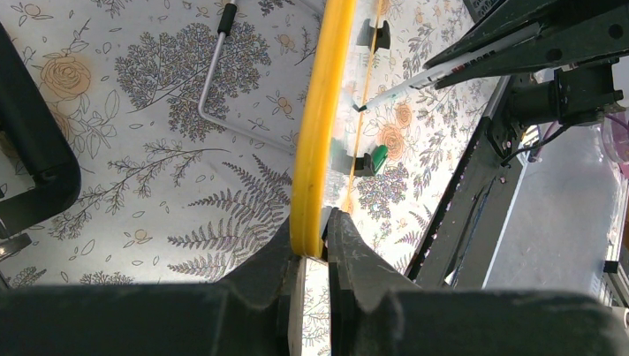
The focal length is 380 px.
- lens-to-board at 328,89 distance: 9.2 cm
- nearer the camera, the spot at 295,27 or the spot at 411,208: the spot at 295,27
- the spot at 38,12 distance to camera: 24.4 cm
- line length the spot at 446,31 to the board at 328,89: 49.8 cm
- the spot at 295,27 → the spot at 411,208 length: 23.6 cm
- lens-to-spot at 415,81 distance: 25.6 cm
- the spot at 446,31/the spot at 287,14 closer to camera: the spot at 287,14
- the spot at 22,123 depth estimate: 21.7 cm
